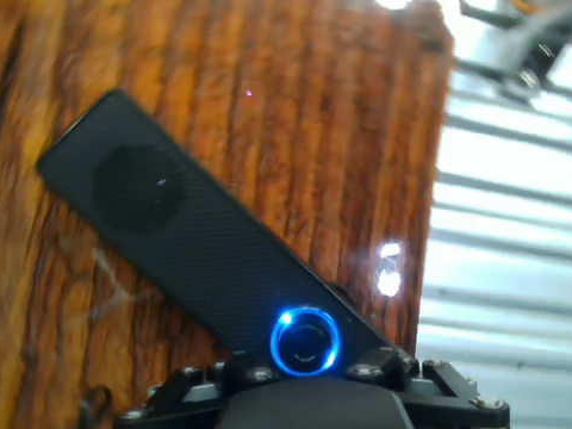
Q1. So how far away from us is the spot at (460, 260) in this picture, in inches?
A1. 14.2

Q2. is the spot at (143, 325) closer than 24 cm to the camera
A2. No.

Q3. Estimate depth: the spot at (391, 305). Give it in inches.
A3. 13.7

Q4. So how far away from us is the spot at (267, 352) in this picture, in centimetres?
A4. 28.0

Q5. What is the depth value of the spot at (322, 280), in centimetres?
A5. 28.0

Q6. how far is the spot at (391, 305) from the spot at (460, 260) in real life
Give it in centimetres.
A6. 5.8

